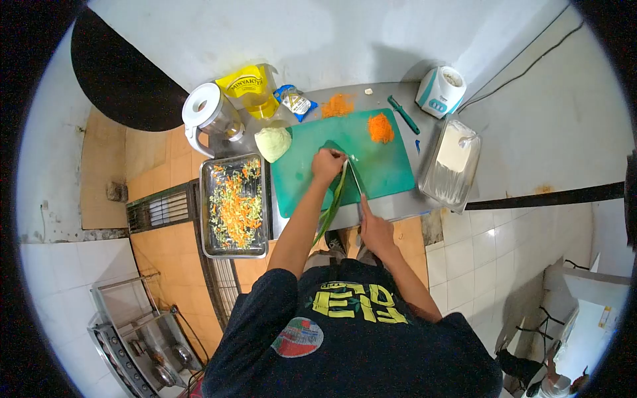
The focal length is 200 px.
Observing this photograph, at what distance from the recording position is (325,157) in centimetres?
55.8

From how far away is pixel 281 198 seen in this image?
2.082 ft

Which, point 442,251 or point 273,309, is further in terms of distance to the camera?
point 442,251

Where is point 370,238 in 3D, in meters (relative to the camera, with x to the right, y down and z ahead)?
(0.110, 0.100, 0.531)

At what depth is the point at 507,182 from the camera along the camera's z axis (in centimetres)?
71.2

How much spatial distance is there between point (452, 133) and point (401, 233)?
3.091 feet

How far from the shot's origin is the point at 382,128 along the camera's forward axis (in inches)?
25.07

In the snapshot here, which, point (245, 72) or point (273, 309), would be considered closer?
point (273, 309)

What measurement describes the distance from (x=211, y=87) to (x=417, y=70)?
688 millimetres

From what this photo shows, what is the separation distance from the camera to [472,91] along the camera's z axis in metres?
0.664

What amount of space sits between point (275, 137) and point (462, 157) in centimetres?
65.7

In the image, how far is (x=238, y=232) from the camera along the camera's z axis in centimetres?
63.4

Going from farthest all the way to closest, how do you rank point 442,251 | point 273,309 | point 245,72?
point 442,251
point 245,72
point 273,309

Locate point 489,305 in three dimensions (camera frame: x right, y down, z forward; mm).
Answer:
(1664, 1083, 1402)

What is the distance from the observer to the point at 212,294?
1376mm

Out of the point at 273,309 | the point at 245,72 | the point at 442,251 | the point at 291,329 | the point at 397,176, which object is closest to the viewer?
the point at 291,329

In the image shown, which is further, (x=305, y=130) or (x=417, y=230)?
(x=417, y=230)

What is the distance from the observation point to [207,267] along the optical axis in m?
1.384

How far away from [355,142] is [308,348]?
1.925 ft

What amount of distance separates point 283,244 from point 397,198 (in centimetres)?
165.8

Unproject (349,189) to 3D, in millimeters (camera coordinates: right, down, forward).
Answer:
(63, -38, 633)

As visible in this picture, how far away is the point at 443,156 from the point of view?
64.0 centimetres

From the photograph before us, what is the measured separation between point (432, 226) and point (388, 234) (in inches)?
40.36
